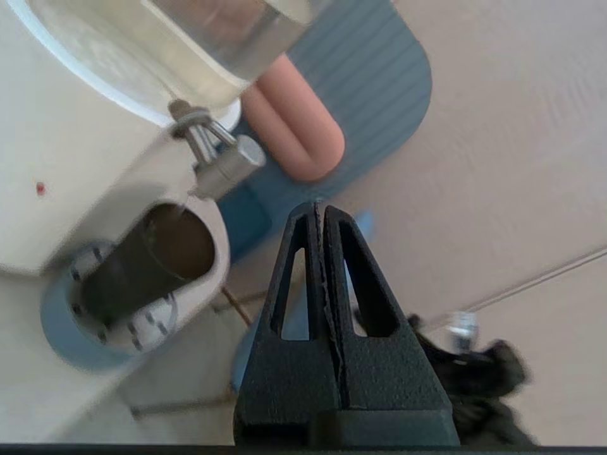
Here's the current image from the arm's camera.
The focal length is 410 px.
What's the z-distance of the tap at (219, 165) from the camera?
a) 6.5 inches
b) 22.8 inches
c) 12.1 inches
c) 12.1 inches

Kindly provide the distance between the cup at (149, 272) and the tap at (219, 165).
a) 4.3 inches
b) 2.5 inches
a) 4.3 inches

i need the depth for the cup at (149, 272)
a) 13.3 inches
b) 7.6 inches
a) 13.3 inches

